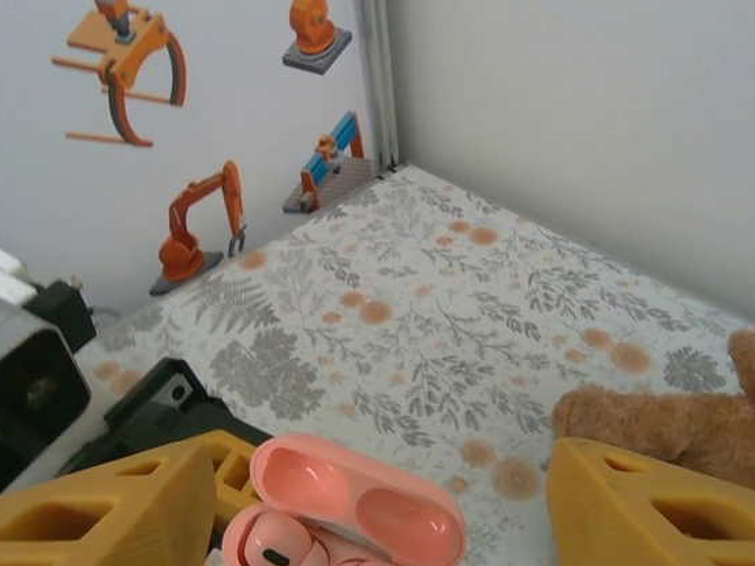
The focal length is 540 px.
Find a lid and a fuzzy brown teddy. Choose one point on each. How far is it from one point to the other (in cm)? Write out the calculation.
Lid: pixel (311, 478), depth ≈ 14.7 cm
Fuzzy brown teddy: pixel (748, 439), depth ≈ 40.6 cm
Difference across the image ≈ 30.9 cm
Depth difference = 40.6 - 14.7 = 25.9 cm
Distance = √(difference across the image² + depth difference²) = √(30.9² + 25.9²) = 40.3 cm
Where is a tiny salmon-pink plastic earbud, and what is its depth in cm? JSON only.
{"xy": [281, 551], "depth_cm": 13.3}
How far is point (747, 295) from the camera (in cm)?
62.0
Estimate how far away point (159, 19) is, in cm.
64.7
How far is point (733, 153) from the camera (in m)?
0.556
